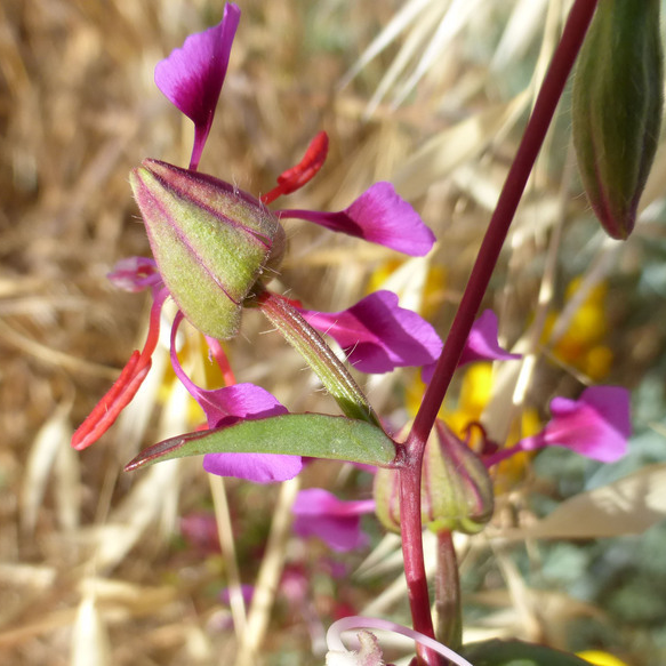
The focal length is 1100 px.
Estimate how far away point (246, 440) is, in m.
0.075
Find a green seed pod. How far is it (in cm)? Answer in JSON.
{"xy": [206, 241], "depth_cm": 8.5}
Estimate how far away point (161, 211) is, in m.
0.086
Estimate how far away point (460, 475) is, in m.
0.096
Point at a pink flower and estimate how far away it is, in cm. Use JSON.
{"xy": [234, 411], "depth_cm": 8.9}
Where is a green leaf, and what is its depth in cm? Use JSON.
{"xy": [280, 441], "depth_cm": 7.6}
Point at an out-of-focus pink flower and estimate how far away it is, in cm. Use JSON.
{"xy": [376, 221], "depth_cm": 9.6}
